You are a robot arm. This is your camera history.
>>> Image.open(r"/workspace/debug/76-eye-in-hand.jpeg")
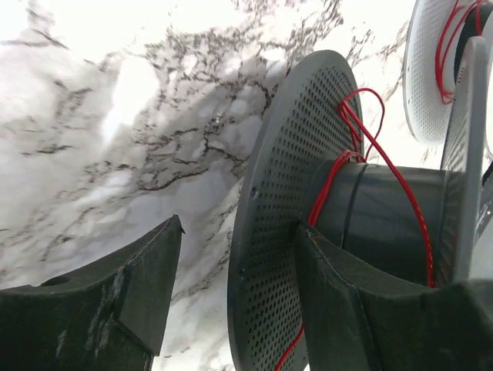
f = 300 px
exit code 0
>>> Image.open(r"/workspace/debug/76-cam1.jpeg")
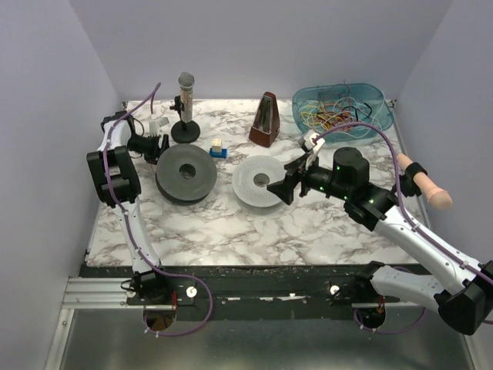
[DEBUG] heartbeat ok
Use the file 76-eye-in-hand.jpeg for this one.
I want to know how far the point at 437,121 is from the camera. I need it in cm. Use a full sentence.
The point at 437,121 has a depth from the camera of 32.9 cm.
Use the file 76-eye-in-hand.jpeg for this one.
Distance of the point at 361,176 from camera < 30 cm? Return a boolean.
true
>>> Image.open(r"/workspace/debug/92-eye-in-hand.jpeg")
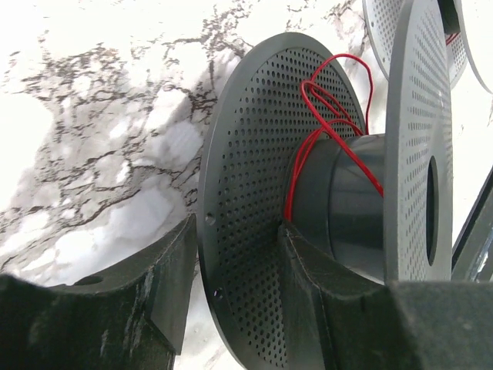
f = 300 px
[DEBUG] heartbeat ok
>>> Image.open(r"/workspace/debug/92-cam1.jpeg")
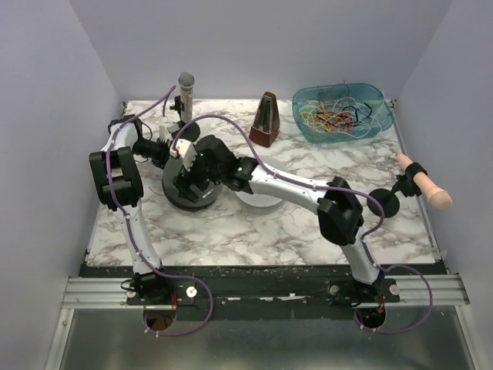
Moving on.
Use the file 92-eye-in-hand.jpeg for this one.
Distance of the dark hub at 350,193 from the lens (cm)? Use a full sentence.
Along the camera's viewing axis, the dark hub at 350,193 is 14.6 cm out.
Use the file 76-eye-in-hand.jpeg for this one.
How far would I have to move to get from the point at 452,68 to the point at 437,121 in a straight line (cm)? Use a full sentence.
The 3D distance between the point at 452,68 and the point at 437,121 comes to 5.6 cm.
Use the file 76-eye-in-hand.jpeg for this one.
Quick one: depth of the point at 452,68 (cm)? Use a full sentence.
From the look of it, the point at 452,68 is 30.3 cm from the camera.
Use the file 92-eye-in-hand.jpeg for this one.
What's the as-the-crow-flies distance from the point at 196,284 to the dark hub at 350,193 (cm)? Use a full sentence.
As the crow flies, the point at 196,284 to the dark hub at 350,193 is 10.8 cm.
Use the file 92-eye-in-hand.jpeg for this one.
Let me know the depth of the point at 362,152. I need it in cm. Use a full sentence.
From where the picture was taken, the point at 362,152 is about 15.3 cm away.
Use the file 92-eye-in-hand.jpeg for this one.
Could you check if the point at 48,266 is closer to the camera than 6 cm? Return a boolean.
false
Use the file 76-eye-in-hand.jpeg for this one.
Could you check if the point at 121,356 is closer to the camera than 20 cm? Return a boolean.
true
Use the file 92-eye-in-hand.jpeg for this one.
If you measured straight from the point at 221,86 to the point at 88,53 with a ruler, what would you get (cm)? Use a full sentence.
The 3D distance between the point at 221,86 and the point at 88,53 comes to 7.0 cm.
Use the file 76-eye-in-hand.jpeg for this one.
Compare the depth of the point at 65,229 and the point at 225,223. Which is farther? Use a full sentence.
Between the point at 65,229 and the point at 225,223, the one lying at greater depth is the point at 225,223.
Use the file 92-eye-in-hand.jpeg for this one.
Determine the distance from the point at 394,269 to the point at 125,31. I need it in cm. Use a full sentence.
The 3D distance between the point at 394,269 and the point at 125,31 comes to 15.2 cm.
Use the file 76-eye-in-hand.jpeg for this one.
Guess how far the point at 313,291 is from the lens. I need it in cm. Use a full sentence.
The point at 313,291 is at a depth of 10.0 cm.
